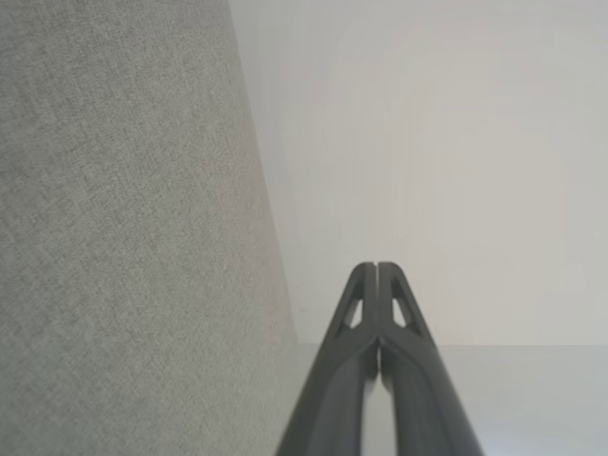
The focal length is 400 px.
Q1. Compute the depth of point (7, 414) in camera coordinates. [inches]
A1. 6.3 inches

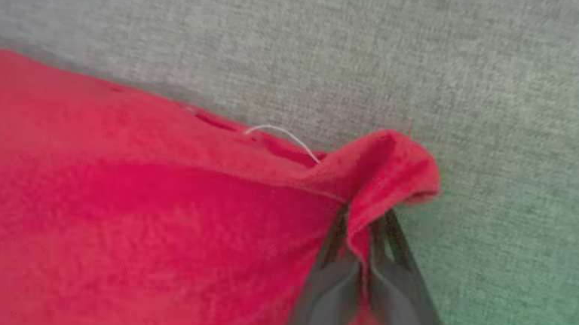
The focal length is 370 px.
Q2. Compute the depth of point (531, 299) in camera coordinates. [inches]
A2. 3.3 inches

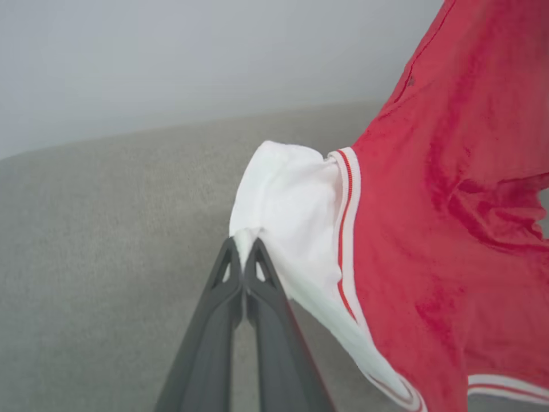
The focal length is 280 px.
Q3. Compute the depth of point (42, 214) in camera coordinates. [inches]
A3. 10.0 inches

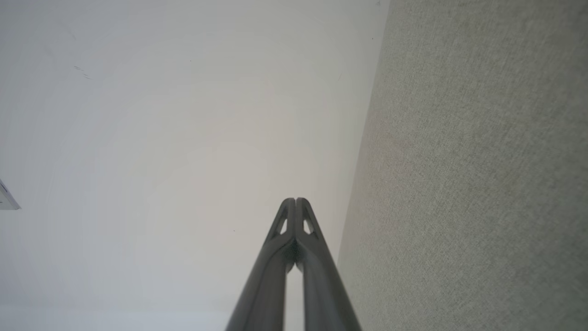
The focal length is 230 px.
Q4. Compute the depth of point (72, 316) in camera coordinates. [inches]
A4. 28.7 inches

